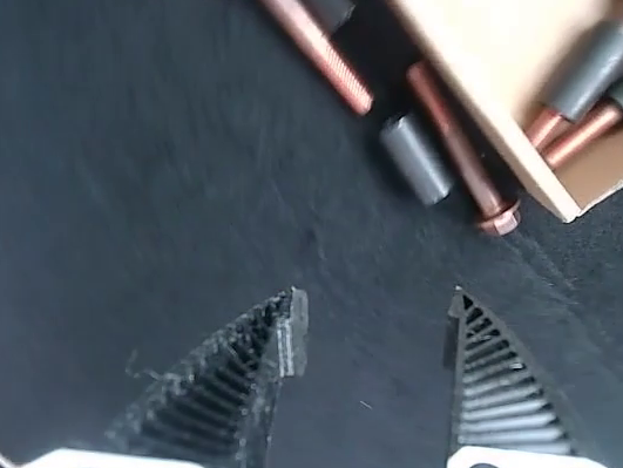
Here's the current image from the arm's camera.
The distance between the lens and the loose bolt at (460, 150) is 21.6 cm.
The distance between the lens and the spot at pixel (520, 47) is 20.7 cm.
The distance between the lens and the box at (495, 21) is 20.4 cm.
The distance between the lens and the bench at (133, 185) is 22.7 cm.
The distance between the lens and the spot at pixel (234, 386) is 10.2 cm.
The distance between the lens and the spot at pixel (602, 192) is 19.1 cm.
